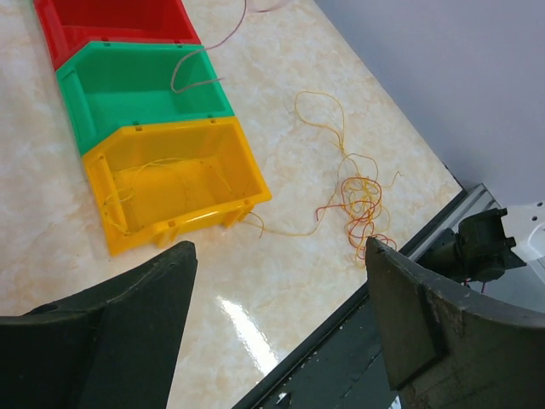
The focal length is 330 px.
Operator: Where in the image can you see a green bin?
Robot: <137, 89>
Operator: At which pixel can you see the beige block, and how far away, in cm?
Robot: I don't see any beige block in this image.
Operator: How far do the arm's fingertips sit from the yellow bin seen at <183, 223>? Reply in plain English.
Robot: Distance from the fingertips to the yellow bin seen at <183, 223>: 20.9 cm.
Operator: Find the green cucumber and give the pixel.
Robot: The camera can't see the green cucumber from here.
